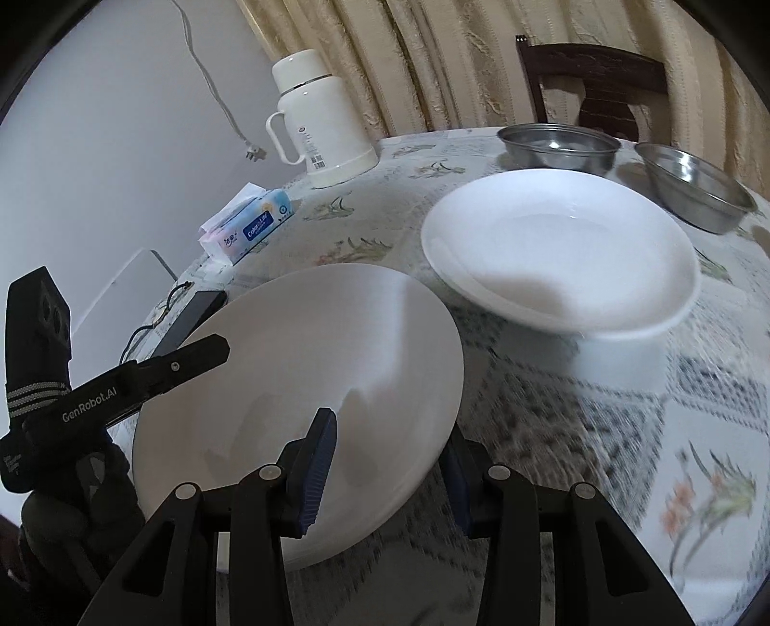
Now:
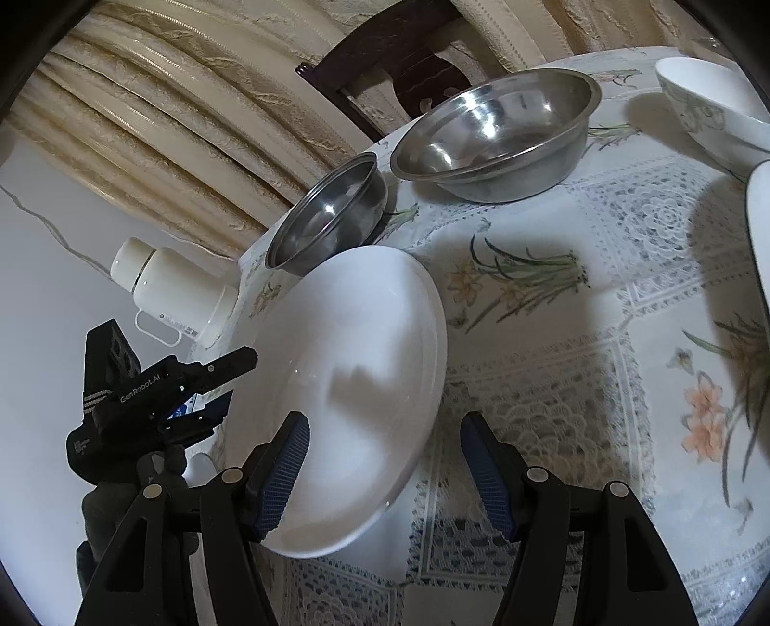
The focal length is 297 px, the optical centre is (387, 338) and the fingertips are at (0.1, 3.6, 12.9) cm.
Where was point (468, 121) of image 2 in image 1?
[676, 168]
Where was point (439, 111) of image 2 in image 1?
[663, 149]
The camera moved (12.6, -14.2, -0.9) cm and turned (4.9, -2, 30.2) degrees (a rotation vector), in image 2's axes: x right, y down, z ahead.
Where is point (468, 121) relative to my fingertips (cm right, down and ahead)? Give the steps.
Same point in image 1: (676, 168)
Lens distortion: too large to triangulate
Depth ≈ 18.7 cm
Right of the camera ≈ 6.6 cm
Down from the camera ≈ -17.7 cm
Offset = (right, down, depth) - fingertips = (6.6, -17.7, 18.7) - (0.1, 3.6, 12.9) = (6.5, -21.3, 5.8) cm
If I closed now, would that point be between the fingertips? no
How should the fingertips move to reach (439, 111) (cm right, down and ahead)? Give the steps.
Same point in image 1: (663, 149)
Lens distortion: too large to triangulate
Depth ≈ 19.3 cm
Right of the camera ≈ 4.4 cm
Down from the camera ≈ -19.1 cm
Offset = (right, down, depth) - fingertips = (4.4, -19.1, 19.3) - (0.1, 3.6, 12.9) = (4.3, -22.7, 6.4) cm
If I closed now, would that point be between the fingertips? no
